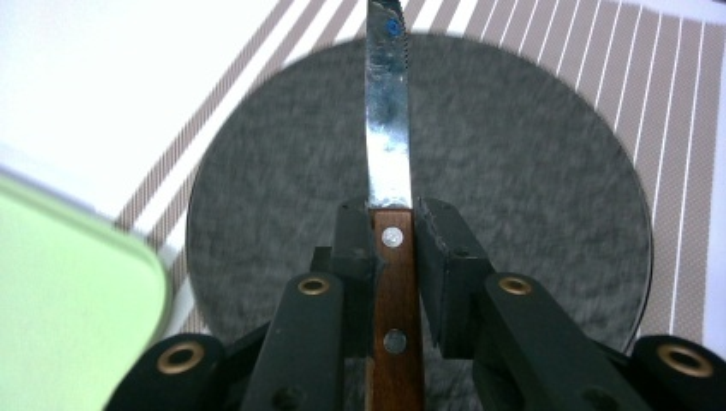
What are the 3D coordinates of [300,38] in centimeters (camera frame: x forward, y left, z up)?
(25.5, 4.3, 11.4)

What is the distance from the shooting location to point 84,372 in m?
0.167

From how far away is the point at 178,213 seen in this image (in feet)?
0.666

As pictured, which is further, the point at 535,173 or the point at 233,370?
the point at 535,173

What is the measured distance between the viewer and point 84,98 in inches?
9.68

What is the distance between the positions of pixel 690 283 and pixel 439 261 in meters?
0.170

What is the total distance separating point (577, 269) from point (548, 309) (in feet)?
0.380

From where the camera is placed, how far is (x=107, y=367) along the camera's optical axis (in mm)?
167

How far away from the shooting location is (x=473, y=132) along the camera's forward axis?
199mm

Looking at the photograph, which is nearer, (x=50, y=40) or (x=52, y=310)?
(x=52, y=310)

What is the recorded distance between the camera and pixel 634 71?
0.225 m

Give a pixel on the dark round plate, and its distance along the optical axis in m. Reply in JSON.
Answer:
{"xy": [533, 196], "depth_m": 0.180}

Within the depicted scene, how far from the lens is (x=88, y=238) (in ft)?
0.640

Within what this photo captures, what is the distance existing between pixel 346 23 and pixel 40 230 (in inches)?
8.80

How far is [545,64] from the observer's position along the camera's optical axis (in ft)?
0.756

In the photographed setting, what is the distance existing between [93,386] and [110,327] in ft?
0.081

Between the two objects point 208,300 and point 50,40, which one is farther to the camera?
point 50,40

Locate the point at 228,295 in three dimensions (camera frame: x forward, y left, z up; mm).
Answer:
(162, 58, -40)
